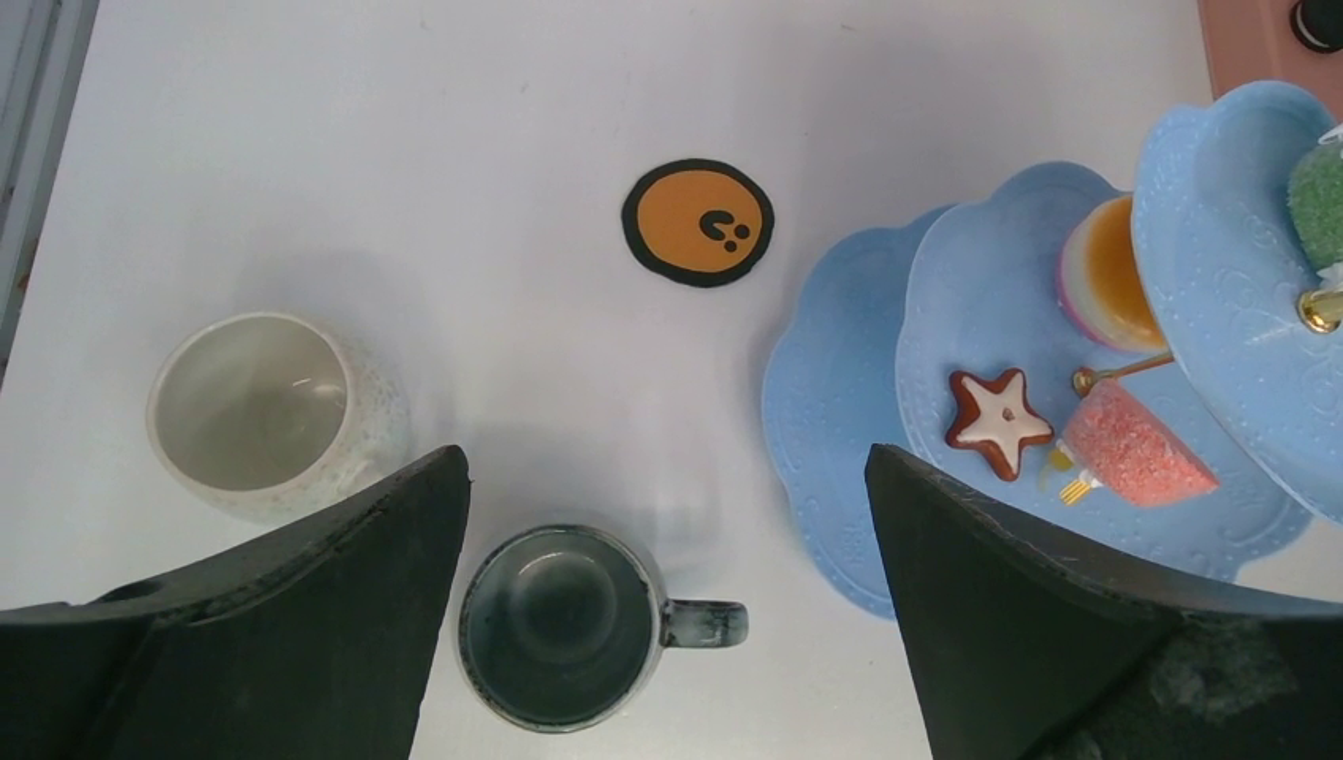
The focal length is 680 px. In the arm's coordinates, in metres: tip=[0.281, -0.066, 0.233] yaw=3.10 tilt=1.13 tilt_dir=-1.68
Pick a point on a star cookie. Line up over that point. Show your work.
Star cookie: pixel (1000, 426)
Where the gripper would land: (610, 516)
Gap right in the picture ≈ 0.157 m
Gap up in the picture ≈ 0.032 m
Picture right, in the arm's axes = (cos(yaw), sin(yaw)) = (cos(3.10), sin(3.10)) = (-0.999, 0.042)
Picture up, in the arm's axes = (-sin(yaw), cos(yaw)) = (-0.042, -0.999)
Move = gap right × picture right + gap up × picture up = 0.157 × (-0.999, 0.042) + 0.032 × (-0.042, -0.999) = (-0.158, -0.025) m
Goal = tip + move = (0.281, -0.066) + (-0.158, -0.025) = (0.123, -0.091) m
Distance to move = √((-0.158)² + (-0.025)²) = 0.160 m
Lined up before moving (within 0.02 m)? 0.160 ≥ 0.02, so no
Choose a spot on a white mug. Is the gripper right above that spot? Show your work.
White mug: pixel (277, 415)
Where the gripper would land: (610, 516)
Gap right in the picture ≈ -0.168 m
Gap up in the picture ≈ 0.048 m
Picture right, in the arm's axes = (cos(yaw), sin(yaw)) = (cos(3.10), sin(3.10)) = (-0.999, 0.042)
Picture up, in the arm's axes = (-sin(yaw), cos(yaw)) = (-0.042, -0.999)
Move = gap right × picture right + gap up × picture up = -0.168 × (-0.999, 0.042) + 0.048 × (-0.042, -0.999) = (0.166, -0.055) m
Goal = tip + move = (0.281, -0.066) + (0.166, -0.055) = (0.447, -0.121) m
Distance to move = √(0.166² + (-0.055)²) = 0.175 m
Lined up (within 0.02 m)? 0.175 ≥ 0.02, so no
